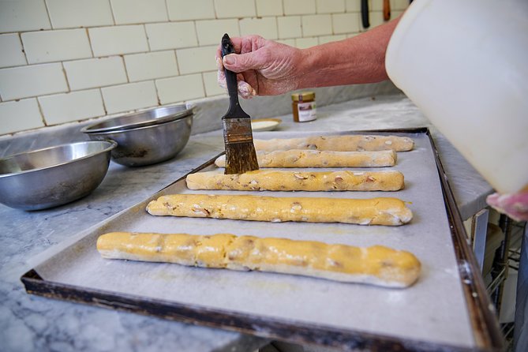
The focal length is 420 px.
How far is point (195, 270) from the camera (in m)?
0.451
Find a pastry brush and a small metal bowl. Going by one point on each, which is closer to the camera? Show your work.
Pastry brush: at (236, 125), depth ≈ 62.7 cm
Small metal bowl: at (140, 119), depth ≈ 87.0 cm
Compare the depths: 62.7 < 87.0
Closer: pastry brush
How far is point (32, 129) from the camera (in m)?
0.817
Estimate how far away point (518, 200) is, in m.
0.405
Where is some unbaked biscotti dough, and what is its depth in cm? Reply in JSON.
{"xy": [267, 256], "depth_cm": 43.3}
